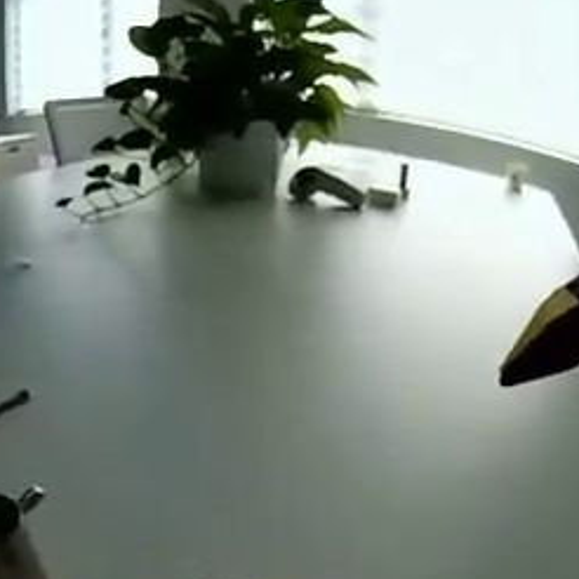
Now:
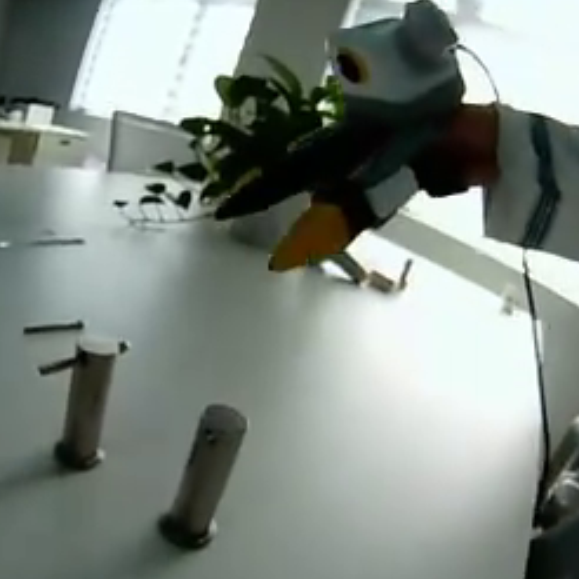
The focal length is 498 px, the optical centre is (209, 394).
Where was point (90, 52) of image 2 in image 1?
[12, 54]
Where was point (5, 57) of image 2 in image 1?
out of view
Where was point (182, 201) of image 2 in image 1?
[131, 176]
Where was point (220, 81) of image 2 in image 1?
[134, 33]
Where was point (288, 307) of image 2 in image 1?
[284, 267]
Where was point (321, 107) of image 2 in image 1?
[256, 27]
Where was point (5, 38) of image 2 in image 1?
out of view
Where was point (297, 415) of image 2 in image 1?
[339, 436]
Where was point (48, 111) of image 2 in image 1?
out of view
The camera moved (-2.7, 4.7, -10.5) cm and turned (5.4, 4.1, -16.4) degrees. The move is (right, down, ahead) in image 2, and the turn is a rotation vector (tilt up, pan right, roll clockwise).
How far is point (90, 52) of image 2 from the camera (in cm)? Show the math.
Same point in image 1: (12, 54)
Lens distortion: too large to triangulate
Depth by eye ~ 347.0 cm
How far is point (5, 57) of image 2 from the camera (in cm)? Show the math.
Same point in image 1: out of view, so can't triangulate
Depth by eye ~ 416.1 cm
